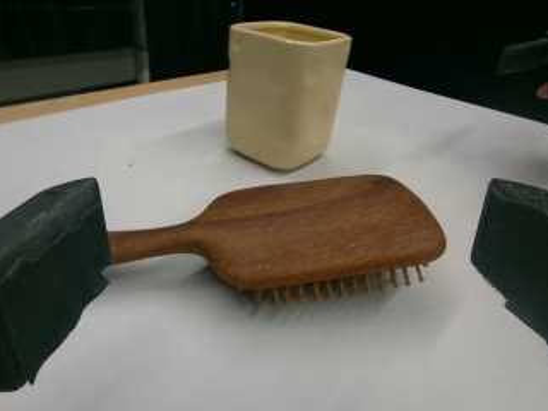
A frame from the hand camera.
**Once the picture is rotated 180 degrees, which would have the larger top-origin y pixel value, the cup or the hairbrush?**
The cup

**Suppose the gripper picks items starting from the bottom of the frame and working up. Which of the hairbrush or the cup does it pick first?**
The hairbrush

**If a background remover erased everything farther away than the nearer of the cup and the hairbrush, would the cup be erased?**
Yes

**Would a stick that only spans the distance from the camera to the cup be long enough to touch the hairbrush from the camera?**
Yes

